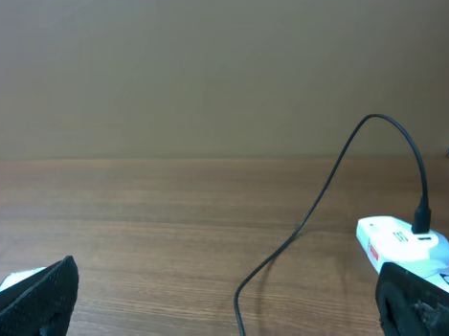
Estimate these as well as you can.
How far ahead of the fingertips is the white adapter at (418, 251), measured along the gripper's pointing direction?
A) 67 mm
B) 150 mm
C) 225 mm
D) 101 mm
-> B
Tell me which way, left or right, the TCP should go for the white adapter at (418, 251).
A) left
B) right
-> B
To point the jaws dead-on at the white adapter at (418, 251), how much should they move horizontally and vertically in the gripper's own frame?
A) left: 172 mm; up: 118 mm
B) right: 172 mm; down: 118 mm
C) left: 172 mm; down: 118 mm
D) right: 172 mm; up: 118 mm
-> B
